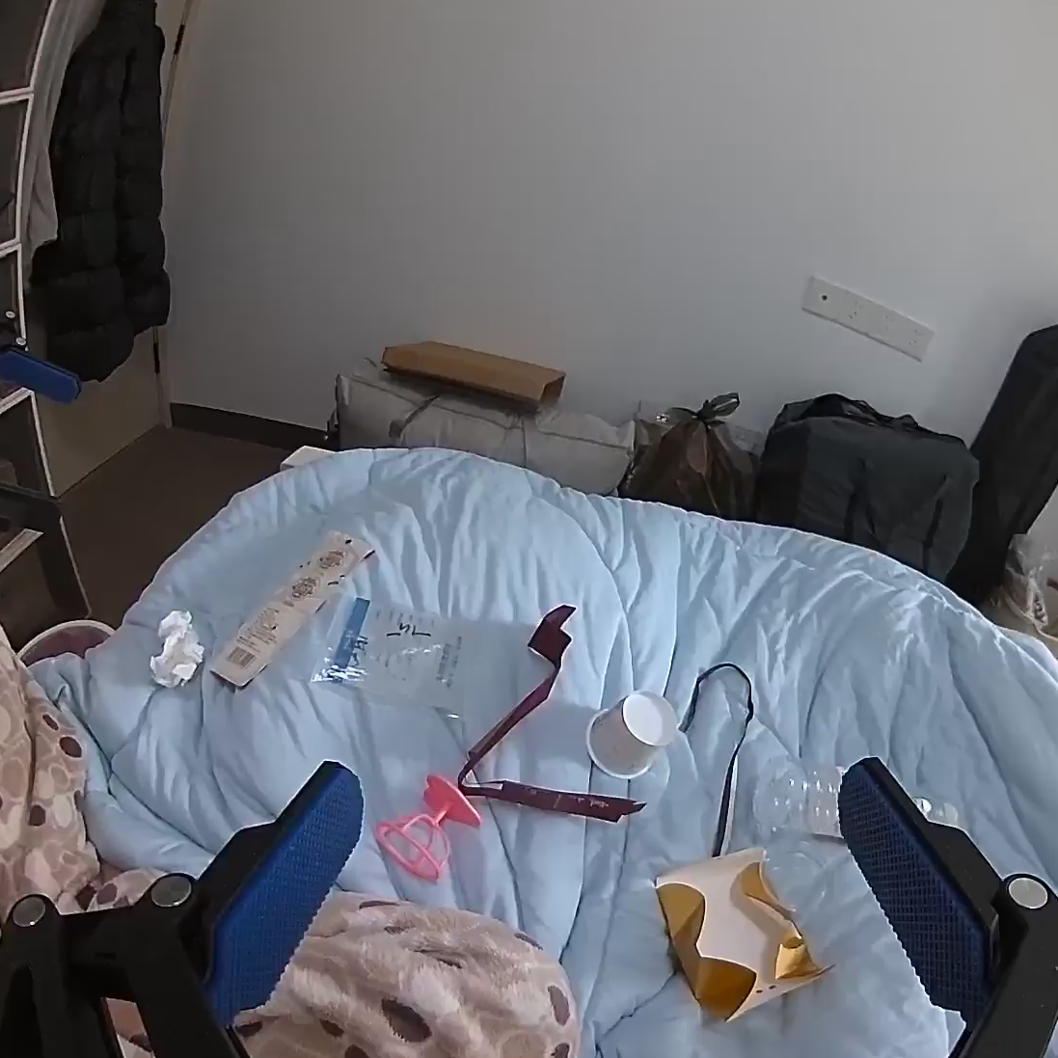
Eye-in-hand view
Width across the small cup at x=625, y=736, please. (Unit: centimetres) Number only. 5.7
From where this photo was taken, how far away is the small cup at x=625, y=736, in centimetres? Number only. 47.4
